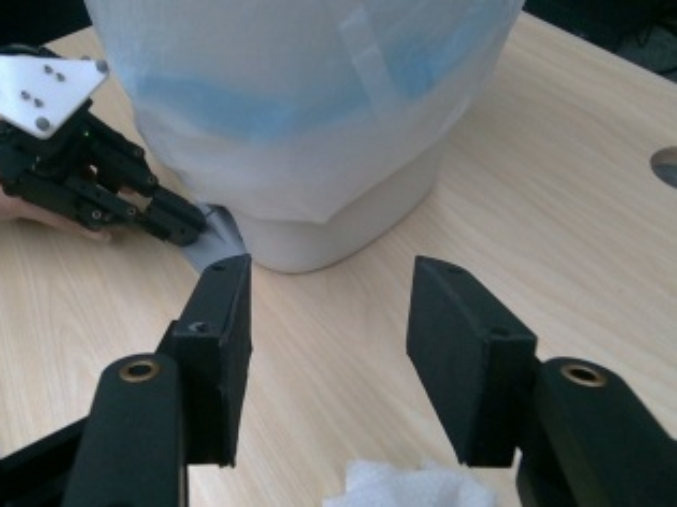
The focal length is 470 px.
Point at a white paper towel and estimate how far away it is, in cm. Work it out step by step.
Pixel: (387, 490)
Edges: (347, 487), (482, 487)
Span in pixels = 482 - 347 = 135 px
Physical span ≈ 6.6 cm
Depth = focal length · physical span / span in pixels = 470 · 6.6 / 135 = 23.0 cm
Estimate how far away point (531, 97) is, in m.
0.410
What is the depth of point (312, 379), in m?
0.284
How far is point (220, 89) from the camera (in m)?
0.194
